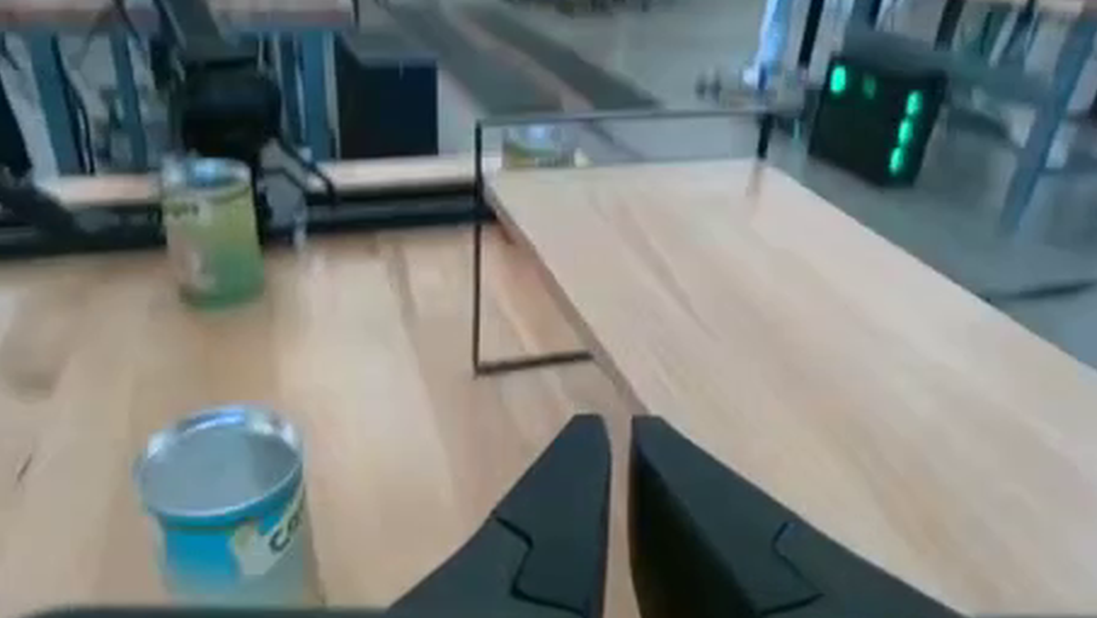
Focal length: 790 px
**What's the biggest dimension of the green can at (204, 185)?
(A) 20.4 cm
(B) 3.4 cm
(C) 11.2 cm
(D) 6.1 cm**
C

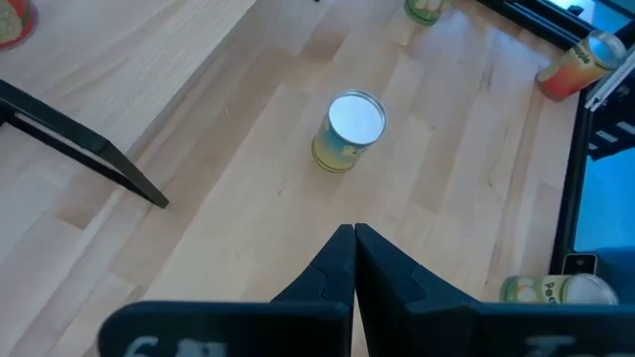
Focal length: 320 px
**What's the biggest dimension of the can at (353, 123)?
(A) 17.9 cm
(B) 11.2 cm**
B

